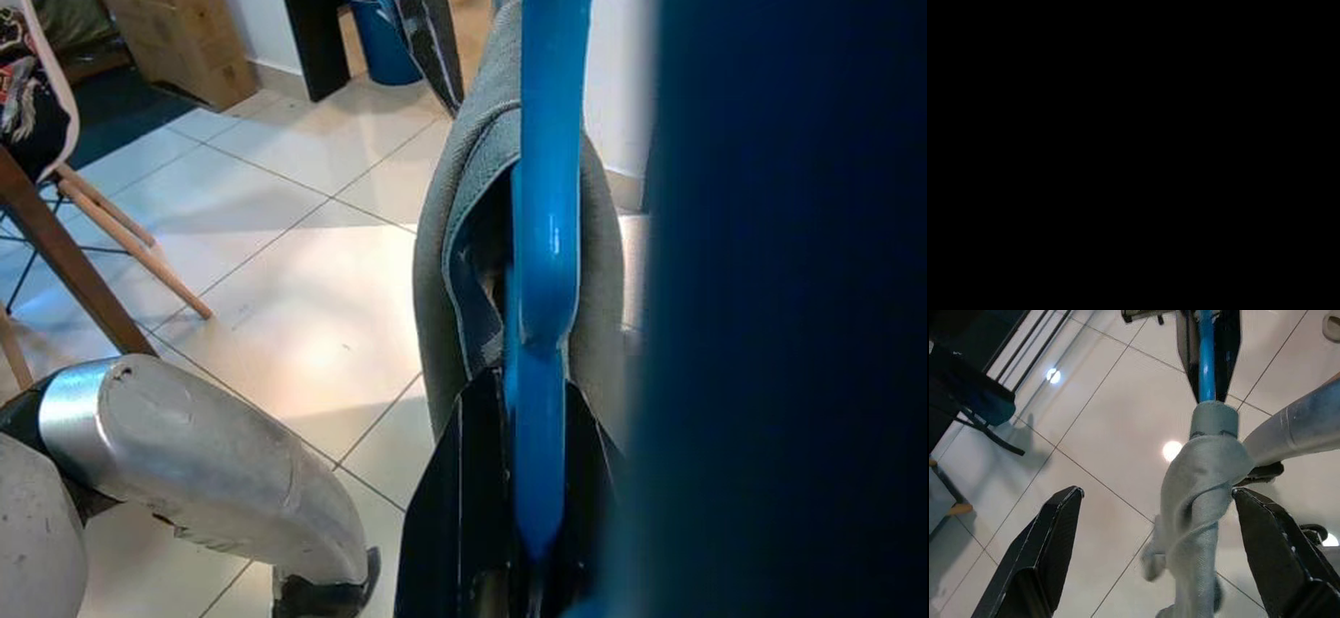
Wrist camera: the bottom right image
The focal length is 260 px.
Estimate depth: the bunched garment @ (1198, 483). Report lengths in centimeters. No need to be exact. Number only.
11
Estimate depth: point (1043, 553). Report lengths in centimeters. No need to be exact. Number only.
7
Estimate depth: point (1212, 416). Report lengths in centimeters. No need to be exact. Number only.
12
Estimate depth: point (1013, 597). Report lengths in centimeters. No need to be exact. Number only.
6
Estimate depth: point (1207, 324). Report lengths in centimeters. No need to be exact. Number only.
13
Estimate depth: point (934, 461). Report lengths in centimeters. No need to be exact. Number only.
114
